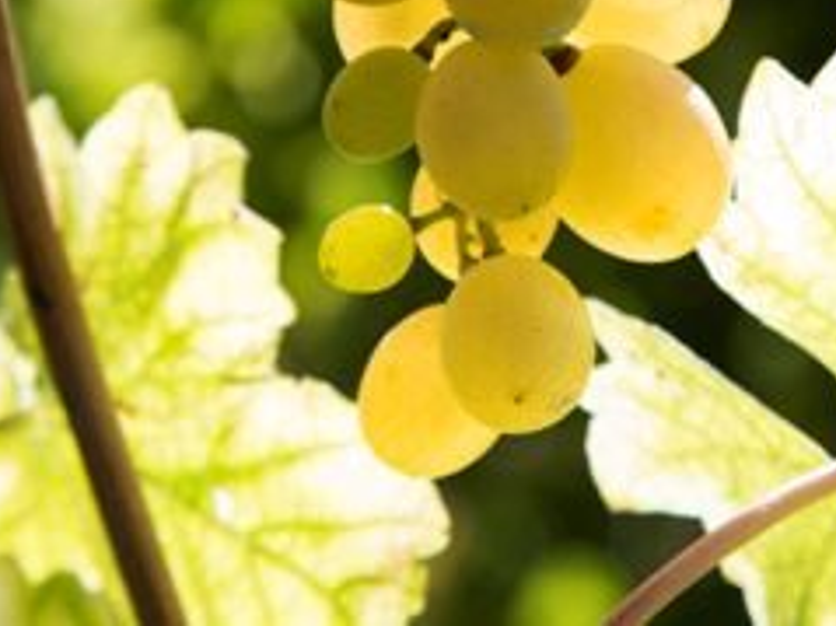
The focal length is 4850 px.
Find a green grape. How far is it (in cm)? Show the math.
Pixel: (641, 155)
Endpoints: (620, 47), (659, 260)
Size in the image = √((659 − 620)² + (260 − 47)²) = 217 px
True size ≈ 1.8 cm
Depth = focal length × true size / size in the image = 4850 × 1.8 / 217 = 40.2 cm
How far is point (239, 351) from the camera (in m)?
0.482
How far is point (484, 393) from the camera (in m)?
0.408
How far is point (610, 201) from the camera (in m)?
0.413
